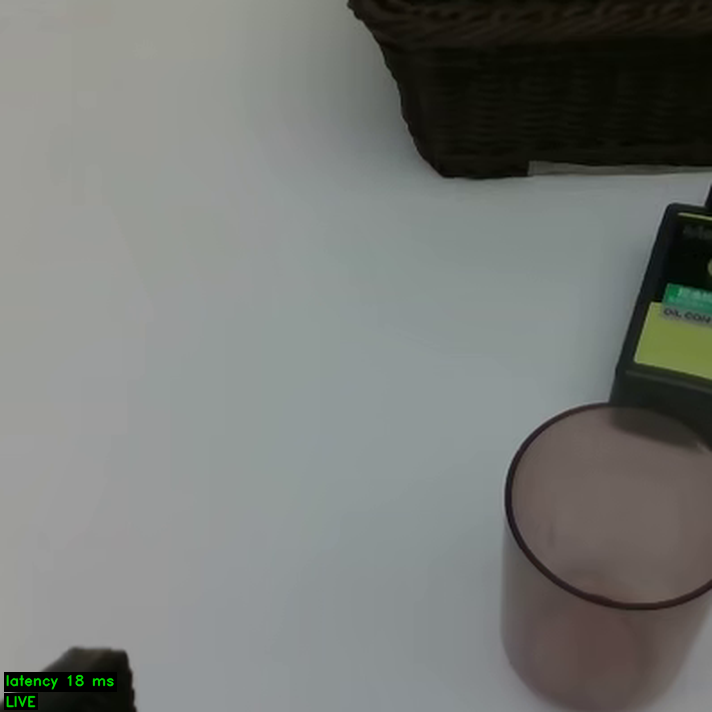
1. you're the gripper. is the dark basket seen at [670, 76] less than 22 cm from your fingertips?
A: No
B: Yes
A
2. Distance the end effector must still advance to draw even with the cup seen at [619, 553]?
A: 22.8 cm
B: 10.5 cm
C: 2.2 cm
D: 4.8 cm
A
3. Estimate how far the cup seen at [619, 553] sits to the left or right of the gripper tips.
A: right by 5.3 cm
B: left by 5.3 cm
A
